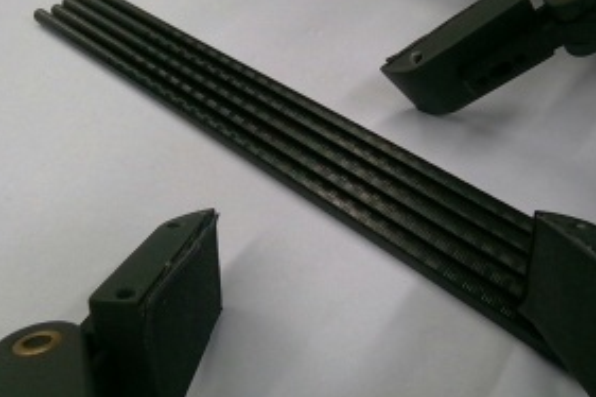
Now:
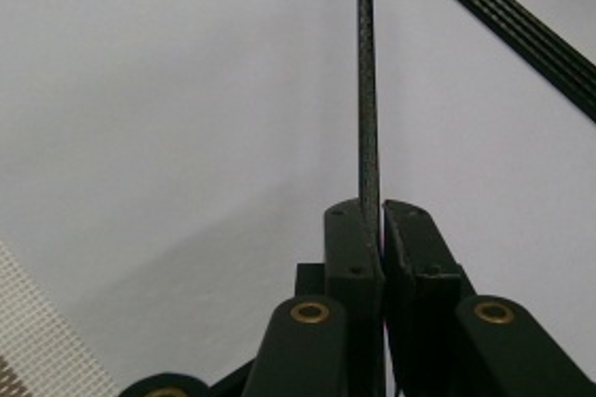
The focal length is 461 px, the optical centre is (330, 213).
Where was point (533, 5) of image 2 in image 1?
[247, 41]
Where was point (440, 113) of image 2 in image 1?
[47, 239]
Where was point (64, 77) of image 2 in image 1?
out of view
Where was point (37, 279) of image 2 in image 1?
out of view
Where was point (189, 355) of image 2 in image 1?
out of view
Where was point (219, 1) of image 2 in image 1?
out of view
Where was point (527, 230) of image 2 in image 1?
out of view
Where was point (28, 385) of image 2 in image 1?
out of view
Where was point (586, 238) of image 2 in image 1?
out of view
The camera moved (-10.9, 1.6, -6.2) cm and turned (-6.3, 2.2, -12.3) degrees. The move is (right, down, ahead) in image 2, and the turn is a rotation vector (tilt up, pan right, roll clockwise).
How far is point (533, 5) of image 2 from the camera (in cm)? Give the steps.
Same point in image 1: (247, 41)
Lens distortion: small
Corrected for the turn = (247, 41) rotated by (6.3, -2.2, 12.3) degrees = (271, -37)
Shift in x = 271 − 533 = -262 px
Pixels from centre = 271 − 330 = -59 px
Depth = (focal length × move right − pixels from centre × move ahead) ÷ shift = (461 × (-10.9) − (-59) × (-6.2)) ÷ (-262) = (-5024.9 − 365.8) ÷ (-262) = -5390.7 ÷ (-262) = 20.6 cm
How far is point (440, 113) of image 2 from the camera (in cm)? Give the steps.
Same point in image 1: (47, 239)
Lens distortion: small
Corrected for the turn = (47, 239) rotated by (6.3, -2.2, 12.3) degrees = (26, 124)
Shift in x = 26 − 440 = -414 px
Pixels from centre = 26 − 330 = -304 px
Depth = (focal length × move right − pixels from centre × move ahead) ÷ shift = (461 × (-10.9) − (-304) × (-6.2)) ÷ (-414) = (-5024.9 − 1884.8) ÷ (-414) = -6909.7 ÷ (-414) = 16.7 cm
